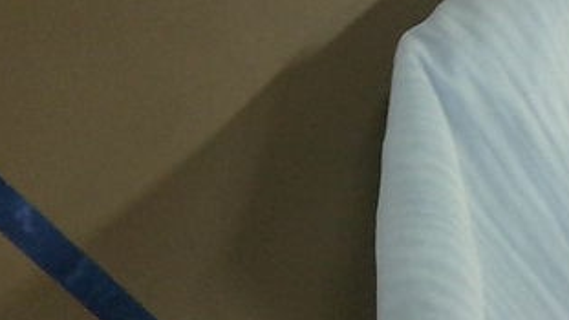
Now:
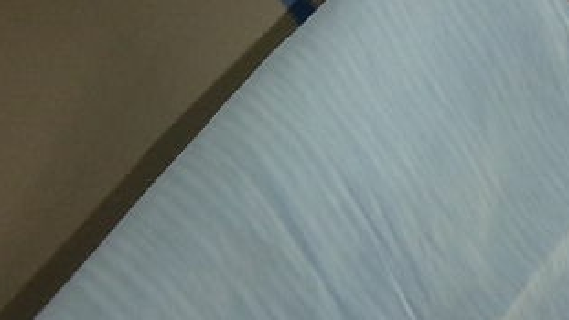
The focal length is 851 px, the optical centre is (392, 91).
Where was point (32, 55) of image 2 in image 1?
out of view
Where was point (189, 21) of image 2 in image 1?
out of view
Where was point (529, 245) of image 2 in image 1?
out of view
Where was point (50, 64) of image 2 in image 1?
out of view
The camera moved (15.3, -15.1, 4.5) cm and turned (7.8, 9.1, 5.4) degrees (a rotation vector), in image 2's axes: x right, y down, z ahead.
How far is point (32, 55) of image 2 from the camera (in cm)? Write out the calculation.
Same point in image 1: out of view, so can't triangulate
Depth ≈ 27.8 cm
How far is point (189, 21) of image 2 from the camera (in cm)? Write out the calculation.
Same point in image 1: out of view, so can't triangulate
Depth ≈ 30.9 cm
